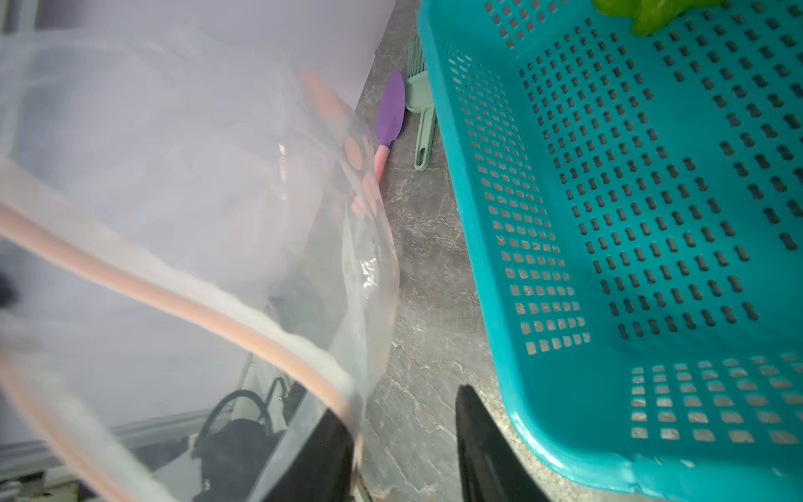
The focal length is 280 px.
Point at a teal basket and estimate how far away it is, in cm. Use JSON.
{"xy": [623, 145], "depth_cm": 21.9}
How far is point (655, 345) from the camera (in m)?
0.187
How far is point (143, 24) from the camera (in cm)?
36.5
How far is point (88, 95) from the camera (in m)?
0.358
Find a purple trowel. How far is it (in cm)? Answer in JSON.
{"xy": [391, 107], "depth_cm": 42.8}
